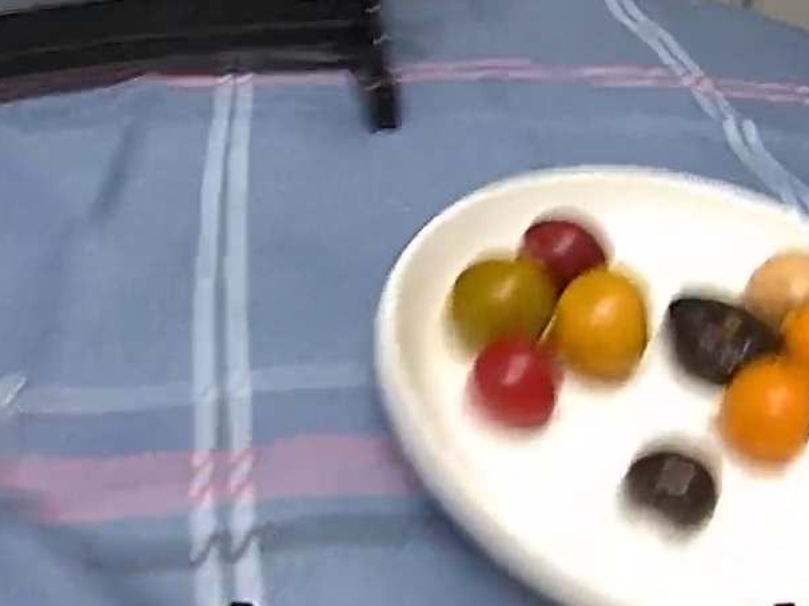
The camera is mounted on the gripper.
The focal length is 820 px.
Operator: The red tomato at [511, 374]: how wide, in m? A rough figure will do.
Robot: 0.03 m
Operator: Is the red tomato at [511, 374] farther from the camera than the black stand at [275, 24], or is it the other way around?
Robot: The black stand
